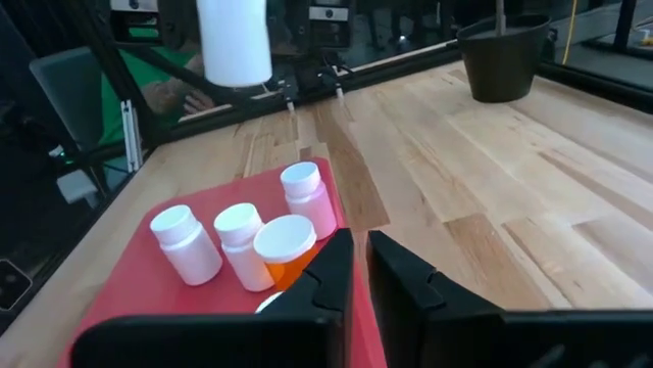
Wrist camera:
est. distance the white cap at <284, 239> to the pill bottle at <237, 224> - 50 mm.
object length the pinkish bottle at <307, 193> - 77 mm.
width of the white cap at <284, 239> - 43 mm.
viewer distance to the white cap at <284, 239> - 238 mm.
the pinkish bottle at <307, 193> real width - 38 mm.
